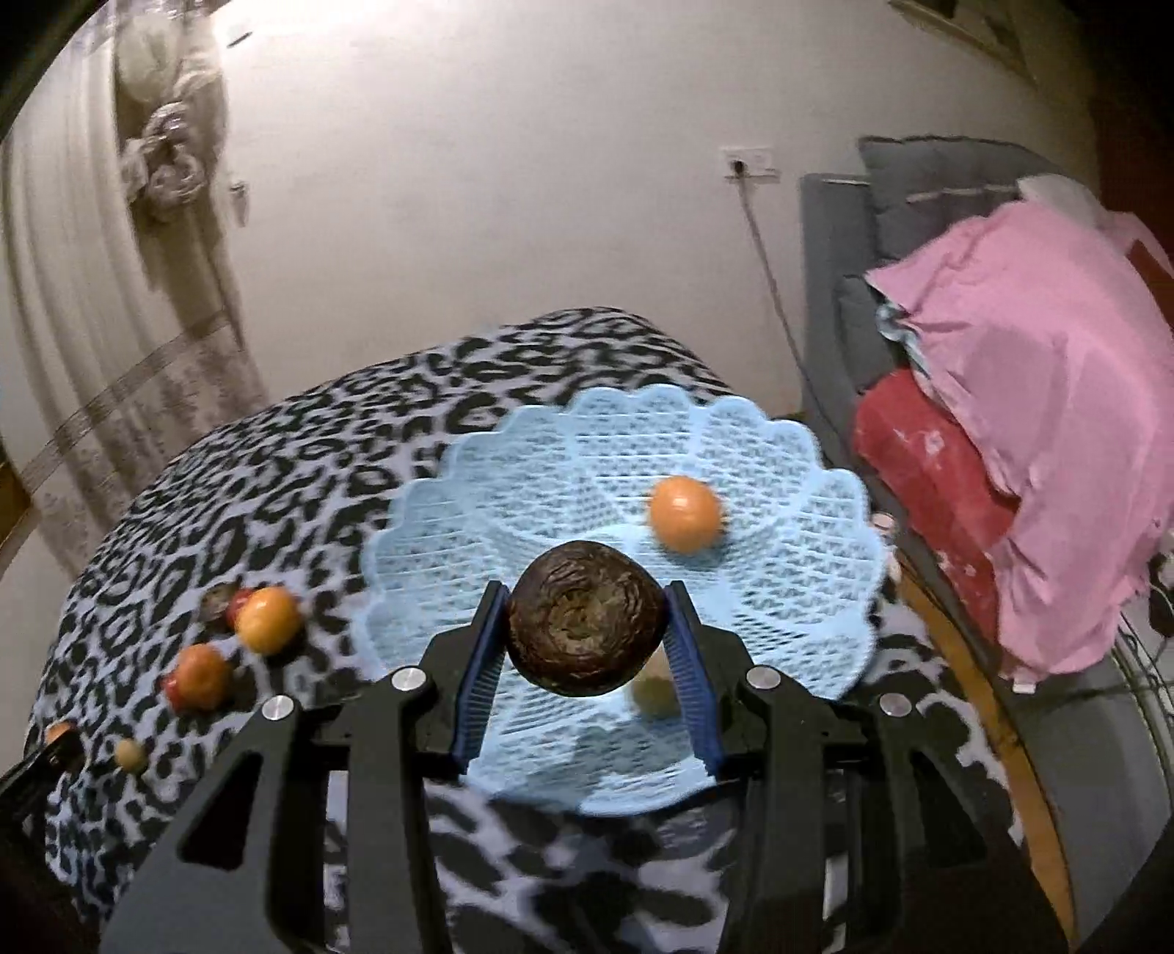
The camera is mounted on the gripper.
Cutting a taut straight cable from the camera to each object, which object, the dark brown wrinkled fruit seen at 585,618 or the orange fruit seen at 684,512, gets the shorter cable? The dark brown wrinkled fruit.
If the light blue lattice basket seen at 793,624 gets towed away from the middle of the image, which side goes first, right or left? Right.
